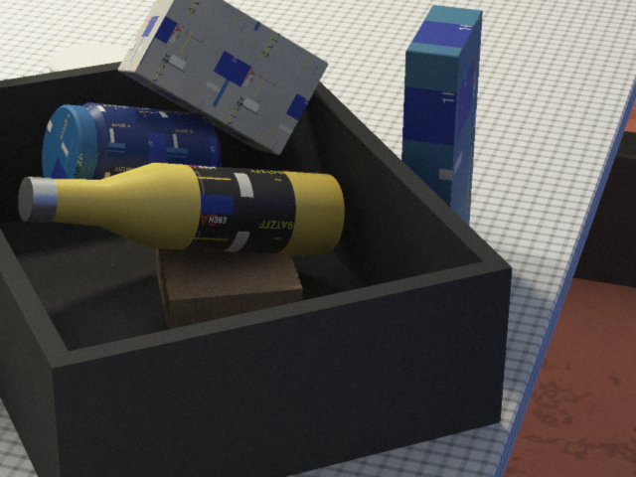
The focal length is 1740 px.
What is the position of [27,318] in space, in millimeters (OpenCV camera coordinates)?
(-174, 48, 1040)

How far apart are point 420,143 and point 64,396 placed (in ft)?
1.188

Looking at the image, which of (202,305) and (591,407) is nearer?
(202,305)

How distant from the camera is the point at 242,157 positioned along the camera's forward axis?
1.442 metres

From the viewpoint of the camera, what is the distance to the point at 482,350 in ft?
3.678

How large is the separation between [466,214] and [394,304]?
0.937 feet

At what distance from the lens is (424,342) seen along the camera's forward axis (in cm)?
109.8

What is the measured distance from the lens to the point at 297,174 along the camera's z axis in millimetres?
1259

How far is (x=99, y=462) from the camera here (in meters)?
1.039

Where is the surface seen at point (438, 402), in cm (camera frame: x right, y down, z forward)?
(7.8, 10.7, 112.7)

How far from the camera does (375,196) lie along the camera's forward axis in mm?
1249

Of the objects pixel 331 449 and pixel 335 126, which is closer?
pixel 331 449

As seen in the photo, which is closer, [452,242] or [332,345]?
[332,345]

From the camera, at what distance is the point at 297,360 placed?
1063mm

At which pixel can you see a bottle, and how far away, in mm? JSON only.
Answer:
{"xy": [198, 208], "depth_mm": 1199}

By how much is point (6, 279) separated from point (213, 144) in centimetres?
24.0

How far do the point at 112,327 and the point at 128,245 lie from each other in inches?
4.64

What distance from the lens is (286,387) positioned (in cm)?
107.0
